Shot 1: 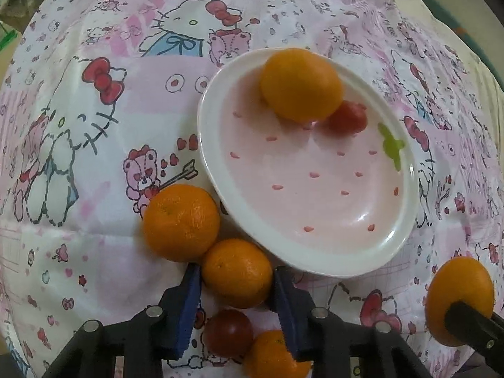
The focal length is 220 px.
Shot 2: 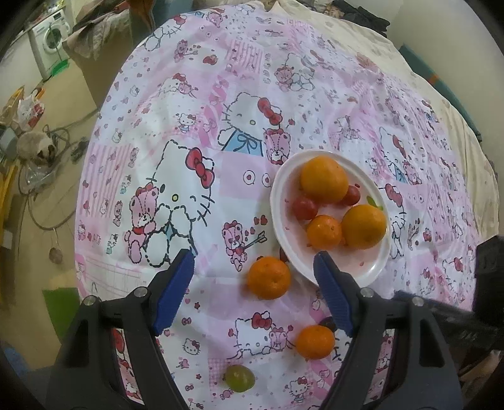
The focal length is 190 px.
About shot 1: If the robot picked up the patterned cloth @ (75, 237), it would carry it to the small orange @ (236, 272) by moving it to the right in the frame.
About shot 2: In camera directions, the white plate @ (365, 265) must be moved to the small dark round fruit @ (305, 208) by 91 mm to the left, 79 mm up and 2 mm back.
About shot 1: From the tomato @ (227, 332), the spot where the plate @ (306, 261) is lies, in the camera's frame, 46 mm to the right, 40 mm up and 9 mm forward.
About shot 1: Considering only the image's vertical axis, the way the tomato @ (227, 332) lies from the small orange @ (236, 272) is down.
